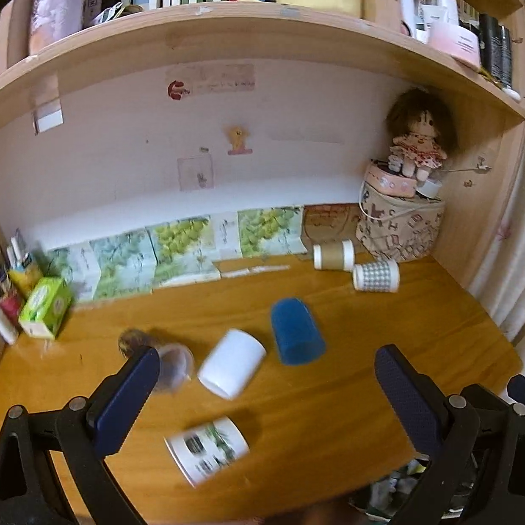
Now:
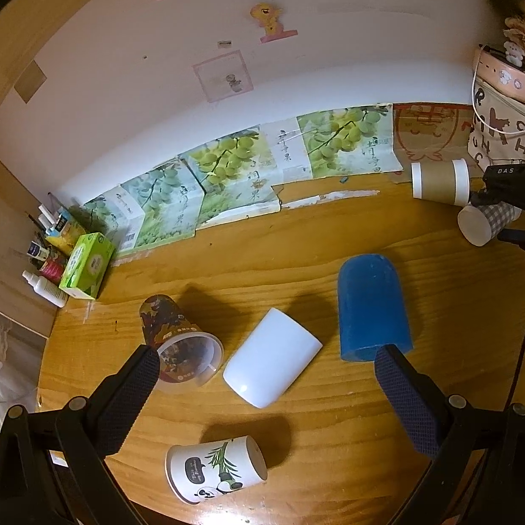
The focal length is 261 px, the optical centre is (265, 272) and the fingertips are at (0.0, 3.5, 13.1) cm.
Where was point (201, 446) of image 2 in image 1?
[192, 428]
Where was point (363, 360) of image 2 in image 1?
[295, 364]
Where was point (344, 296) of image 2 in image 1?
[277, 323]
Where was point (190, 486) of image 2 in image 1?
[192, 458]
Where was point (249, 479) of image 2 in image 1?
[239, 444]
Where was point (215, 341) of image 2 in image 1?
[189, 354]
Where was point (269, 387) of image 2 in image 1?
[236, 381]
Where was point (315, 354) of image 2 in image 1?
[263, 359]
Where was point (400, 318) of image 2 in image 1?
[316, 336]
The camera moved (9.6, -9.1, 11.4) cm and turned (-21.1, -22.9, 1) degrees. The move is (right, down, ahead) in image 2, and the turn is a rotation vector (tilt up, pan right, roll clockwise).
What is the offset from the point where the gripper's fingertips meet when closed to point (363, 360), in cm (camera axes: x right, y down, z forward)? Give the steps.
Match in image 1: (295, 364)
Lens distortion: significant, but it mostly cancels in the depth
Without the rotation = (295, 364) rotated by (21.1, 22.9, -1) degrees = (409, 267)
Shift in y = 267 - 360 = -93 px
Pixels from centre = 267 - 272 = -5 px
Depth = (focal length * move down - pixels from centre * move ahead) / shift = (261 * (-9.1) - (-5) * 11.4) / (-93) = (-2375.1 - (-57)) / (-93) = -2318.1 / (-93) = 24.9 cm
Right of the camera: about 10.3 cm
Down from the camera: about 9.2 cm
From the fingertips = (right, down, depth) - fingertips = (10.3, 9.2, 24.9) - (0.0, 3.5, 13.1) = (10.3, 5.7, 11.8) cm
Between the fingers? no
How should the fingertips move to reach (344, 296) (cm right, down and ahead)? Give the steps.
Match in image 1: (277, 323)
Lens distortion: small
Without the rotation = (277, 323) rotated by (21.1, 22.9, -1) degrees = (391, 223)
Shift in y = 223 - 296 = -73 px
Pixels from centre = 223 - 272 = -49 px
Depth = (focal length * move down - pixels from centre * move ahead) / shift = (261 * (-9.1) - (-49) * 11.4) / (-73) = (-2375.1 - (-558.6)) / (-73) = -1816.5 / (-73) = 24.9 cm
Right of the camera: about 7.8 cm
Down from the camera: about 2.4 cm
From the fingertips = (right, down, depth) - fingertips = (7.8, 2.4, 24.9) - (0.0, 3.5, 13.1) = (7.8, -1.1, 11.8) cm
Between the fingers? no
